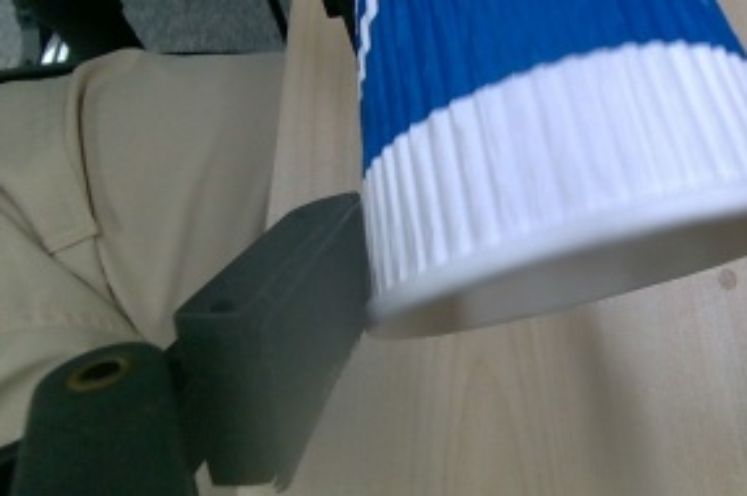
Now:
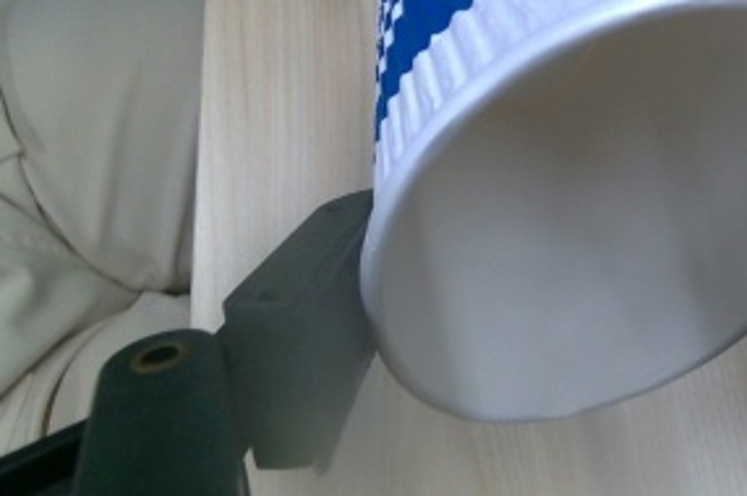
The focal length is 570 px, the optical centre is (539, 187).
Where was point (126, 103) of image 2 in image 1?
[198, 185]
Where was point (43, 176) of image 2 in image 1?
[115, 257]
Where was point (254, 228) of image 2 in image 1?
hidden
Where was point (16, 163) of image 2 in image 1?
[93, 244]
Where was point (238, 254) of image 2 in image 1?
hidden
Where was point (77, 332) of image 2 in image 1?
hidden
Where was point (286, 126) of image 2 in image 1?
hidden
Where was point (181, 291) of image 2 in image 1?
hidden
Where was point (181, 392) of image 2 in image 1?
on the gripper
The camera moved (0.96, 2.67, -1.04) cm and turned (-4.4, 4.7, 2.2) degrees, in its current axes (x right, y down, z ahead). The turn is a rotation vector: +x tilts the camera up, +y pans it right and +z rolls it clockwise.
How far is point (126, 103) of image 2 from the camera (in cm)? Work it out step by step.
Same point in image 1: (198, 185)
Lens distortion: small
Corrected for the turn = (198, 185) rotated by (4.4, -4.7, -2.2) degrees = (129, 155)
Disparity in y = 155 - 103 = 52 px
Pixels from centre = 155 - 187 = -32 px
Depth = (focal length * move down - pixels from centre * move ahead) / disparity = (570 * 2.67 - (-32) * (-1.04)) / 52 = (1521.9 - 33.28) / 52 = 1488.62 / 52 = 28.6 cm
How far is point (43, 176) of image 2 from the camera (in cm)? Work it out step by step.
Same point in image 1: (115, 257)
Lens distortion: small
Corrected for the turn = (115, 257) rotated by (4.4, -4.7, -2.2) degrees = (44, 234)
Disparity in y = 234 - 176 = 58 px
Pixels from centre = 234 - 187 = 47 px
Depth = (focal length * move down - pixels from centre * move ahead) / disparity = (570 * 2.67 - 47 * (-1.04)) / 58 = (1521.9 - (-48.88)) / 58 = 1570.78 / 58 = 27.1 cm
